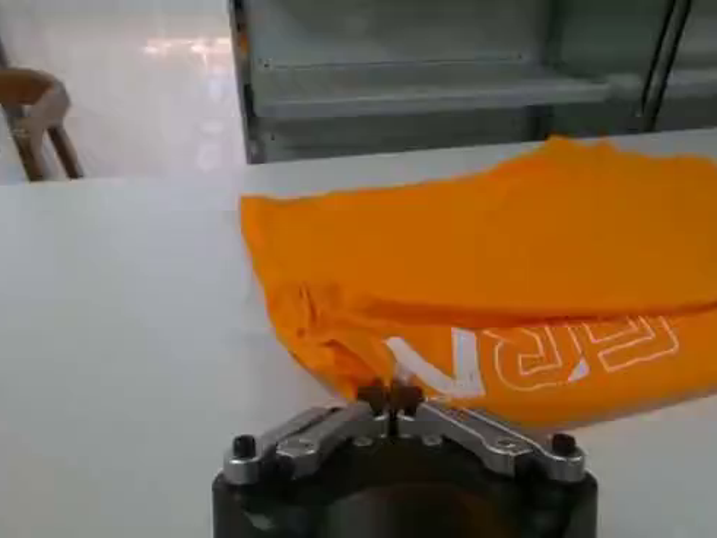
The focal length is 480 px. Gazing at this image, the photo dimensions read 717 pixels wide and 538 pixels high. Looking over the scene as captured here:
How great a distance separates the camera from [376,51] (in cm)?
139.9

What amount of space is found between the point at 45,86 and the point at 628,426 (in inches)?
57.69

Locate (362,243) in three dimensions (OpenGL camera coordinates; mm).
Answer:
(3, 20, -386)

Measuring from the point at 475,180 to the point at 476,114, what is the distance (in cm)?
113.9

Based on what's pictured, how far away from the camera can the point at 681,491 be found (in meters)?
0.20

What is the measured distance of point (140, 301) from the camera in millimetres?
329

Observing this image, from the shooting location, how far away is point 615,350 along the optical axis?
278 mm

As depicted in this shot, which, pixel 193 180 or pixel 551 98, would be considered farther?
pixel 551 98

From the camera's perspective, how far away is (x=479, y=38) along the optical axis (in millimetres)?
1448

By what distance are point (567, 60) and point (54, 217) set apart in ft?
4.66

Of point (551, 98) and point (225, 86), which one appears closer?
point (551, 98)

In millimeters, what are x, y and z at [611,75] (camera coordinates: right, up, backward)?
(655, 502, -1247)

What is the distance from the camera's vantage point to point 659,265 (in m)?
0.36

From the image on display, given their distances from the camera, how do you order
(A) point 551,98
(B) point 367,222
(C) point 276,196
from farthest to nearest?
(A) point 551,98 > (C) point 276,196 > (B) point 367,222

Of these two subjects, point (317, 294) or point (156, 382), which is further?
point (317, 294)

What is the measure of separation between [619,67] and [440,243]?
3.722ft

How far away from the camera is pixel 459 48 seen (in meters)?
1.45

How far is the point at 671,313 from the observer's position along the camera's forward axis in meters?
0.31

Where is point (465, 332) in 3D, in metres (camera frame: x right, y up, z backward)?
(0.064, -0.038, -0.290)

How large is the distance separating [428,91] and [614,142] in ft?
2.03

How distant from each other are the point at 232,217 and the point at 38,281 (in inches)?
6.29

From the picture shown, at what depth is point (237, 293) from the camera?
337 mm

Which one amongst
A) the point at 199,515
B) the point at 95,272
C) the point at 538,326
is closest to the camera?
the point at 199,515
